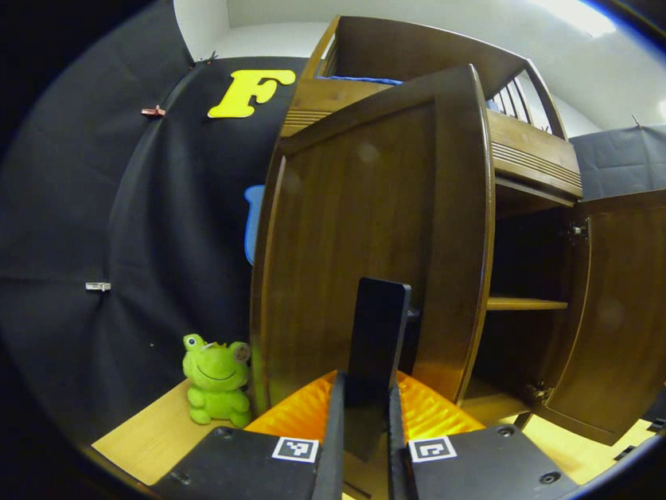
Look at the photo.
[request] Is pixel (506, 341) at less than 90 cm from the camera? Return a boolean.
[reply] true
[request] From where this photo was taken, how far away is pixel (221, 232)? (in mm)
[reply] approx. 755 mm
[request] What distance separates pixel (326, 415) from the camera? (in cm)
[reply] approx. 8.7 cm
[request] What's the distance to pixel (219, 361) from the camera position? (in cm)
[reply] approx. 41.3 cm
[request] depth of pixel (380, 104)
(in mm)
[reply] approx. 185 mm
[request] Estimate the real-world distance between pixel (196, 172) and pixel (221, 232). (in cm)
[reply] approx. 25.8 cm
